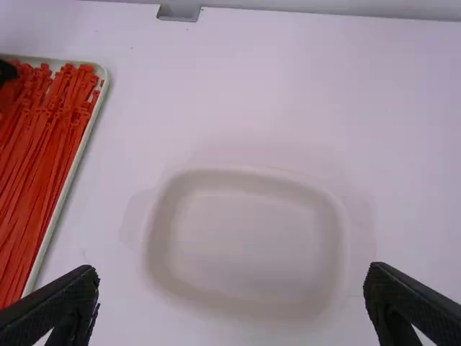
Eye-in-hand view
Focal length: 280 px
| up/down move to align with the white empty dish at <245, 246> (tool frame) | down 12.2 cm |
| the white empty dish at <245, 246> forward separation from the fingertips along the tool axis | 16.4 cm |
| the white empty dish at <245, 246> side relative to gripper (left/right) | right |
